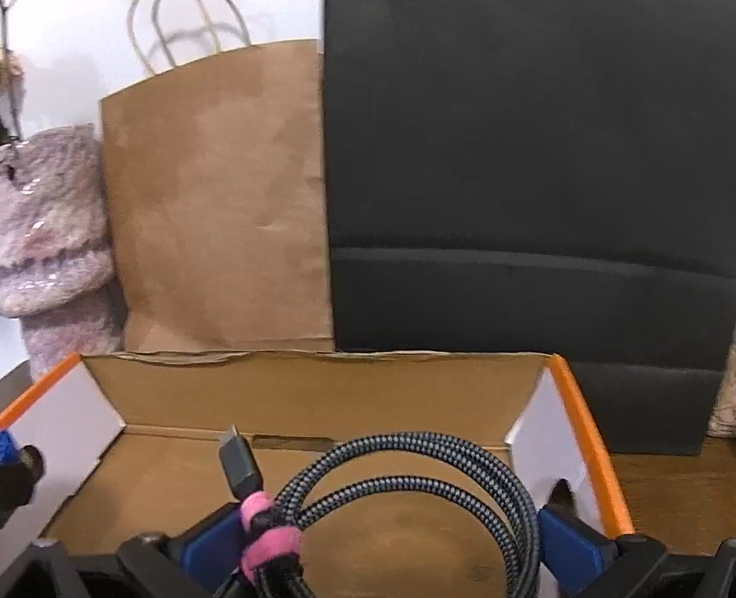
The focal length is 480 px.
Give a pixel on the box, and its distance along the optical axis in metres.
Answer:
(588, 433), 0.191 metres

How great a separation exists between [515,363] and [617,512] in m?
0.13

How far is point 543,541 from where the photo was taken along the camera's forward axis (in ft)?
0.38

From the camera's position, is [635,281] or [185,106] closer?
[635,281]

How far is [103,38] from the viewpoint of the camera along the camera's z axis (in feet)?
1.21

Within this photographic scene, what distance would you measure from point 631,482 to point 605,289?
0.395 feet

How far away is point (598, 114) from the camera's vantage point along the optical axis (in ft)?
0.74

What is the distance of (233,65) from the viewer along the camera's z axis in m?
0.31

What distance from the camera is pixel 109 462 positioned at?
0.979 ft

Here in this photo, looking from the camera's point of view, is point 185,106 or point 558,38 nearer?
point 558,38

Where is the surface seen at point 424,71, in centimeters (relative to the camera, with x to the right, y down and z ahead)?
(2.8, -12.5, 24.3)

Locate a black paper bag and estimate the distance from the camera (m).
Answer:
[537, 183], 0.247 m

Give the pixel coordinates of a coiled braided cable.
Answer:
[425, 464]

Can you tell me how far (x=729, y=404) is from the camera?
268 millimetres

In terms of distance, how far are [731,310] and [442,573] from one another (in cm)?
22.8

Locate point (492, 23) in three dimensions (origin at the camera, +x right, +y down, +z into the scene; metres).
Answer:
(0.062, -0.151, 0.226)

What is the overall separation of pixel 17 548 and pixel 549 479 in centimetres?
30.3

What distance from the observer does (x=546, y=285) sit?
263 millimetres

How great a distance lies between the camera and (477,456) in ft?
0.47

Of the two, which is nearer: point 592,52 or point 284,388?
point 592,52
